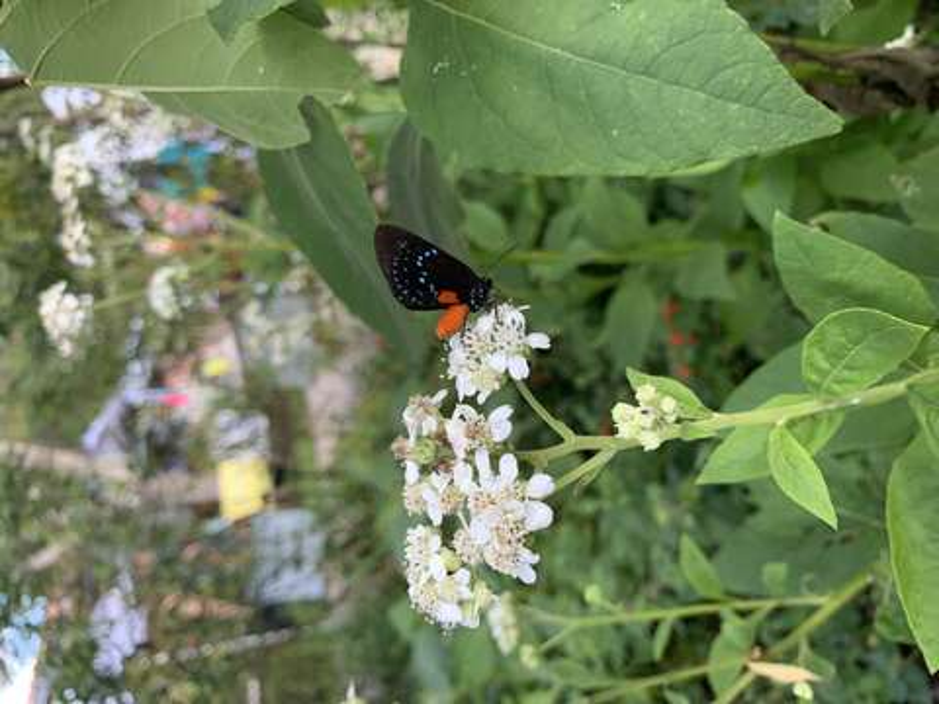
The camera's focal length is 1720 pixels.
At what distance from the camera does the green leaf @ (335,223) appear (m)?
0.368

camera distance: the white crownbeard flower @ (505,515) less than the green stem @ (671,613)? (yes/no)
yes

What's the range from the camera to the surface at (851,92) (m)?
0.426

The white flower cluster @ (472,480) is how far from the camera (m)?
0.322

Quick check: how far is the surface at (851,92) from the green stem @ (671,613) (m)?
0.136

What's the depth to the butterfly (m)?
0.325

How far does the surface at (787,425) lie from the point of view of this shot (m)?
0.316

